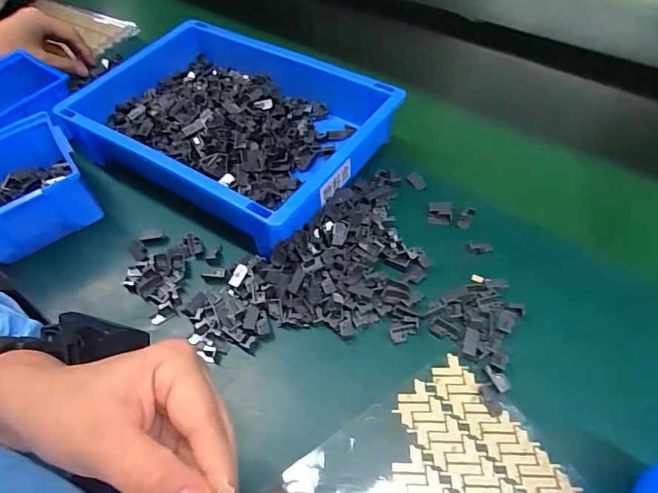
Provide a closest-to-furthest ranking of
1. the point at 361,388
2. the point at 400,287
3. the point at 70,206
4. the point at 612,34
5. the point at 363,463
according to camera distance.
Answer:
the point at 363,463 → the point at 361,388 → the point at 400,287 → the point at 70,206 → the point at 612,34

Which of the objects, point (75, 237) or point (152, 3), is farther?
point (152, 3)

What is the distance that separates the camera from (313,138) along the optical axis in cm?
47.0

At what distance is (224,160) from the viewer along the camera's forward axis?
43.0cm

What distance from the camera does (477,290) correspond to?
371 mm

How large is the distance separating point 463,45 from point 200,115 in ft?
1.387

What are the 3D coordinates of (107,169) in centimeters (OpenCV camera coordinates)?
(-24.9, -8.7, 49.3)

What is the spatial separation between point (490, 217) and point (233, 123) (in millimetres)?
269

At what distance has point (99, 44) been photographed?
2.030ft

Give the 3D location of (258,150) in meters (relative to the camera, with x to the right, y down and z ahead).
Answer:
(-0.070, -0.095, 0.437)

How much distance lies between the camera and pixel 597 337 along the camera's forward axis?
1.165ft

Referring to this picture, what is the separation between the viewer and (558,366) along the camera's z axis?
1.191 ft

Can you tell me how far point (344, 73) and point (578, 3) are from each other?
52.7 cm

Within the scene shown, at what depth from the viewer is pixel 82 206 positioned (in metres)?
0.424

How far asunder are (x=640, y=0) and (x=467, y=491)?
0.804 m

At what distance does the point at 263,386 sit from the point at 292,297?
7.4 centimetres

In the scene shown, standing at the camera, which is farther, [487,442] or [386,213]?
[386,213]

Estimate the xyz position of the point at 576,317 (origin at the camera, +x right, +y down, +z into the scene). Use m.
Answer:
(0.203, 0.059, 0.361)

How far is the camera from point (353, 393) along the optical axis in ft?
1.112

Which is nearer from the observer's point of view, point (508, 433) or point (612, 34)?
point (508, 433)

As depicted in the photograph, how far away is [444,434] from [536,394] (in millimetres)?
104

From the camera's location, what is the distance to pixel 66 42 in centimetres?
55.4

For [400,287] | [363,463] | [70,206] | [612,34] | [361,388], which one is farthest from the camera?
[612,34]
